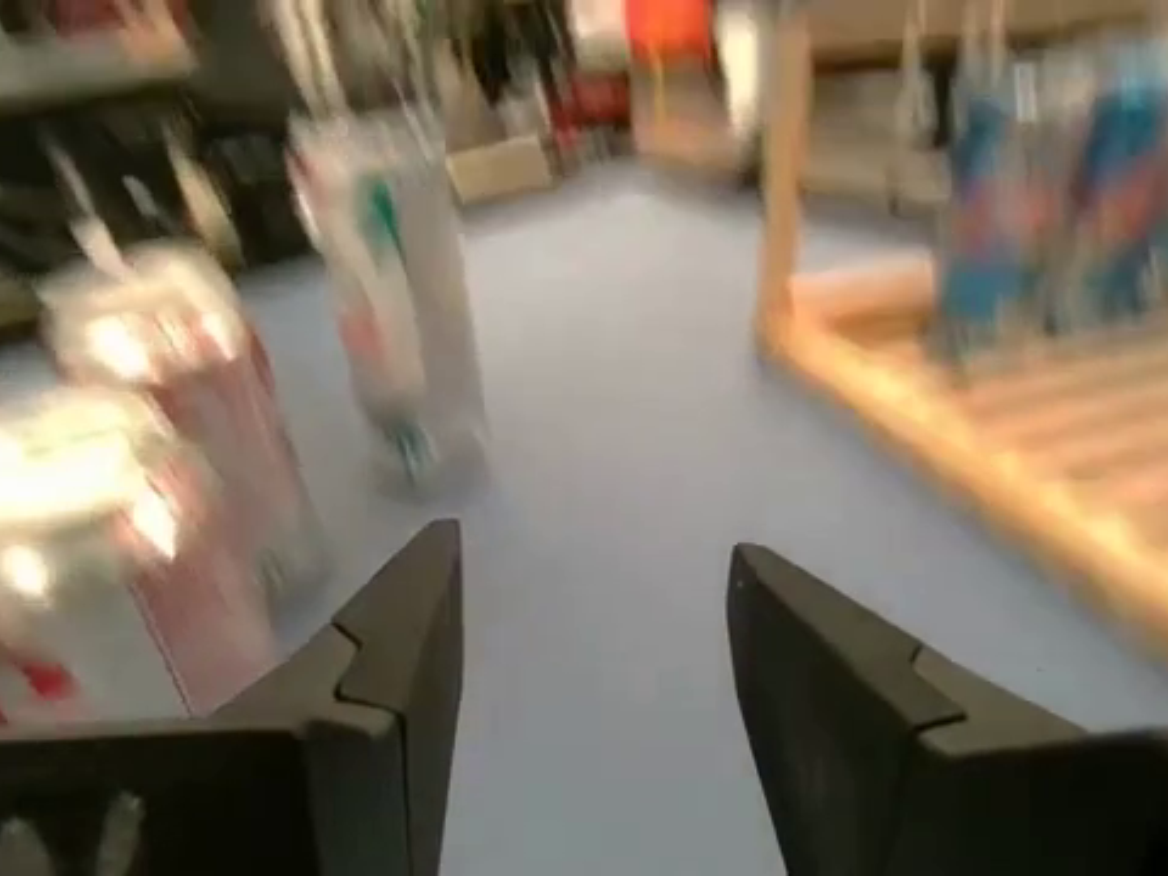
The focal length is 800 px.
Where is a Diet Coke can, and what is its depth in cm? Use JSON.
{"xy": [152, 332], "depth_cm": 24.4}
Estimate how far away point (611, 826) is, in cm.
21.8
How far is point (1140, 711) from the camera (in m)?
0.228
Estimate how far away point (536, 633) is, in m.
0.282
